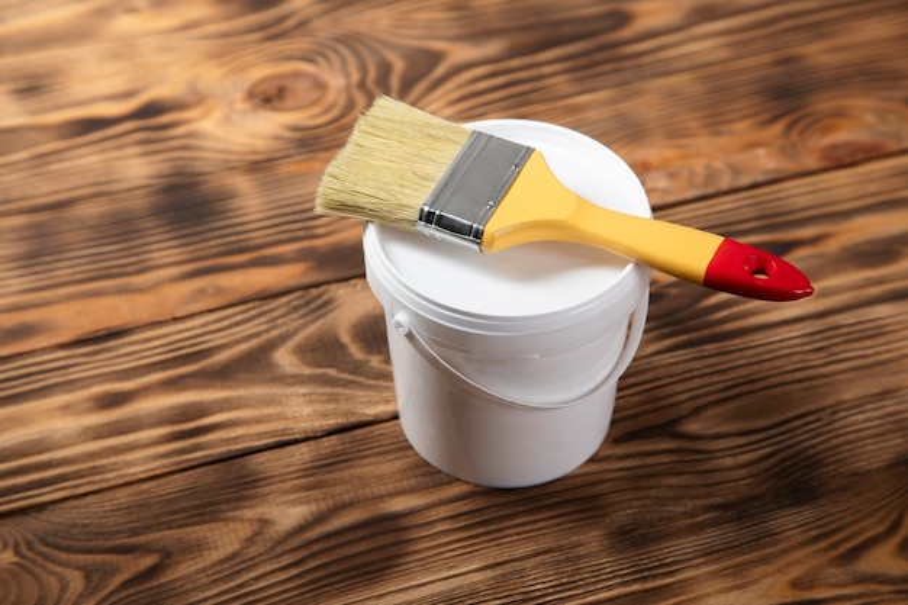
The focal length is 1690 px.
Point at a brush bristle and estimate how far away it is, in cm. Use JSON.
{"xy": [389, 164], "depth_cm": 77.7}
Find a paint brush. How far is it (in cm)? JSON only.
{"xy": [519, 202], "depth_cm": 75.8}
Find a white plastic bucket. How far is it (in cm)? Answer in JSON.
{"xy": [514, 330], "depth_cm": 73.8}
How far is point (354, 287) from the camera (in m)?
0.94
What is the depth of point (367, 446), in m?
0.87
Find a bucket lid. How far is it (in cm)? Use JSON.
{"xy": [521, 264], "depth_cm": 76.8}
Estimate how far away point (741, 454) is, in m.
0.86
